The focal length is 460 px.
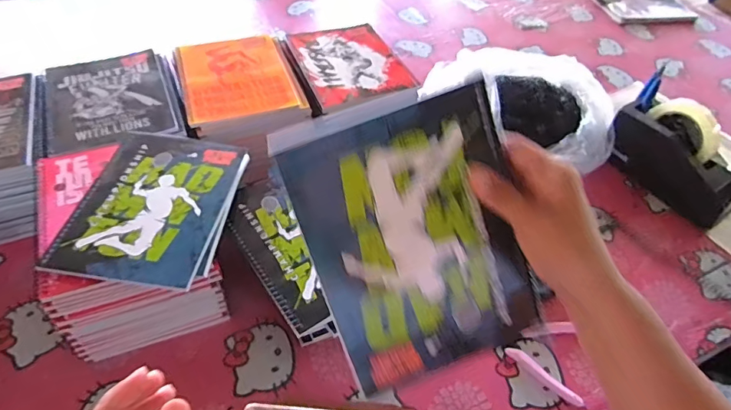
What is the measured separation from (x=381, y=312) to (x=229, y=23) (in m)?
0.92

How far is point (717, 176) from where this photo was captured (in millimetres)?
640

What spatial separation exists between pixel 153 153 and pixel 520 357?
489mm

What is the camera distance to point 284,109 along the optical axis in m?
0.64

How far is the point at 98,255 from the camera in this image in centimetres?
44.9

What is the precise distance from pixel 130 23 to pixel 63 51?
0.510ft

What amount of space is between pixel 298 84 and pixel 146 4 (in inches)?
25.54

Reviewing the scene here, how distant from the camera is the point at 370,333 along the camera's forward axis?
1.071 feet

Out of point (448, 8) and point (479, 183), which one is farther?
point (448, 8)

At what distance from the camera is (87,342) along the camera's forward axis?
477mm

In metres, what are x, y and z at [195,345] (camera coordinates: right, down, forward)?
(-0.193, 0.159, 0.519)

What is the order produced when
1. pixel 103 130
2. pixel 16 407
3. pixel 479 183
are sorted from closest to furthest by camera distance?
pixel 479 183
pixel 16 407
pixel 103 130

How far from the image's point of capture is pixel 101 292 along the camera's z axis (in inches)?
17.16

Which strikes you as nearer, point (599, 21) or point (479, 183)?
point (479, 183)

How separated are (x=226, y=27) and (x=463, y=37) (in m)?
0.52

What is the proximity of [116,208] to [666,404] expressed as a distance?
51.9cm

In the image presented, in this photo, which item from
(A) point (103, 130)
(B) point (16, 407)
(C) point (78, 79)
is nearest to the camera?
(B) point (16, 407)

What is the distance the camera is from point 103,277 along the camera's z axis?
1.426 feet

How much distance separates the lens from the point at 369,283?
31.7cm

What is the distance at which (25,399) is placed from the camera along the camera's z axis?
18.55 inches

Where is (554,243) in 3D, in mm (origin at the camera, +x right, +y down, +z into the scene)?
(122, 25, 297)

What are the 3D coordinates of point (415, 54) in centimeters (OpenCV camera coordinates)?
(10.4, -31.4, 96.8)

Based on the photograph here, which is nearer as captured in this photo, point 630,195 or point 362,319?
point 362,319
